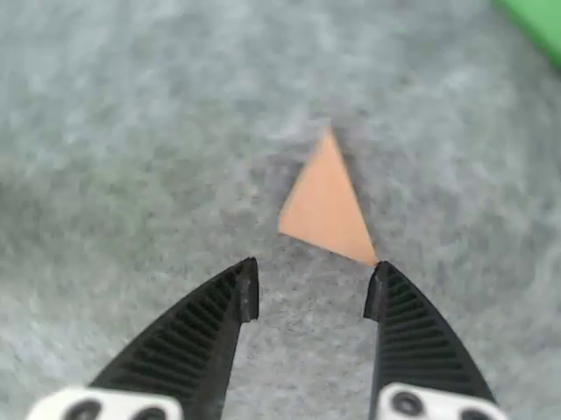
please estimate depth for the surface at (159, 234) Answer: 13.6 centimetres
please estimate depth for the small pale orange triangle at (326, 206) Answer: 12.5 centimetres
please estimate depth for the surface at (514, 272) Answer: 13.3 centimetres
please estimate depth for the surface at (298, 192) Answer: 12.5 centimetres
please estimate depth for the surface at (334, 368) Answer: 15.7 centimetres
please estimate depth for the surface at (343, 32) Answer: 10.7 centimetres
